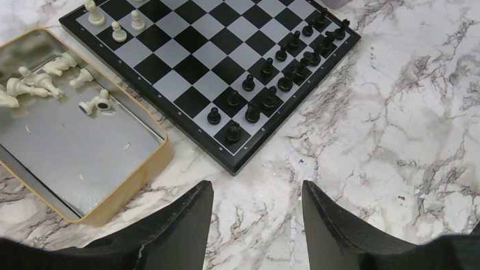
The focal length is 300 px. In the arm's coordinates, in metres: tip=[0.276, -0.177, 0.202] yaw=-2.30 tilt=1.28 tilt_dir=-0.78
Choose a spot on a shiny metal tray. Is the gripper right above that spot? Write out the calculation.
Shiny metal tray: pixel (72, 152)
Where the gripper would land: (234, 235)
Offset right in the image ~ -0.177 m
Offset up in the image ~ 0.082 m
Image right, in the arm's axes = (cos(yaw), sin(yaw)) = (cos(-2.30), sin(-2.30)) = (-0.666, -0.746)
Image up, in the arm's axes = (-sin(yaw), cos(yaw)) = (0.746, -0.666)
Move = offset right * image right + offset up * image up = -0.177 * (-0.666, -0.746) + 0.082 * (0.746, -0.666) = (0.179, 0.077) m
New position = tip + move = (0.276, -0.177) + (0.179, 0.077) = (0.455, -0.100) m
Length of the move = sqrt(0.179**2 + 0.077**2) = 0.195 m
Lined up (within 0.02 m)? 0.195 >= 0.02, so no
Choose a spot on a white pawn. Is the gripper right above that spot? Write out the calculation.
White pawn: pixel (139, 24)
Where the gripper would land: (234, 235)
Offset right in the image ~ -0.129 m
Offset up in the image ~ 0.245 m
Image right, in the arm's axes = (cos(yaw), sin(yaw)) = (cos(-2.30), sin(-2.30)) = (-0.666, -0.746)
Image up, in the arm's axes = (-sin(yaw), cos(yaw)) = (0.746, -0.666)
Move = offset right * image right + offset up * image up = -0.129 * (-0.666, -0.746) + 0.245 * (0.746, -0.666) = (0.269, -0.067) m
New position = tip + move = (0.276, -0.177) + (0.269, -0.067) = (0.545, -0.244) m
Length of the move = sqrt(0.269**2 + (-0.067)**2) = 0.277 m
Lined up (within 0.02 m)? 0.277 >= 0.02, so no
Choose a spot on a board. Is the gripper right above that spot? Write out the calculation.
Board: pixel (218, 28)
Where the gripper would land: (234, 235)
Offset right in the image ~ -0.033 m
Offset up in the image ~ 0.262 m
Image right, in the arm's axes = (cos(yaw), sin(yaw)) = (cos(-2.30), sin(-2.30)) = (-0.666, -0.746)
Image up, in the arm's axes = (-sin(yaw), cos(yaw)) = (0.746, -0.666)
Move = offset right * image right + offset up * image up = -0.033 * (-0.666, -0.746) + 0.262 * (0.746, -0.666) = (0.217, -0.150) m
New position = tip + move = (0.276, -0.177) + (0.217, -0.150) = (0.493, -0.327) m
Length of the move = sqrt(0.217**2 + (-0.150)**2) = 0.264 m
Lined up (within 0.02 m)? 0.264 >= 0.02, so no
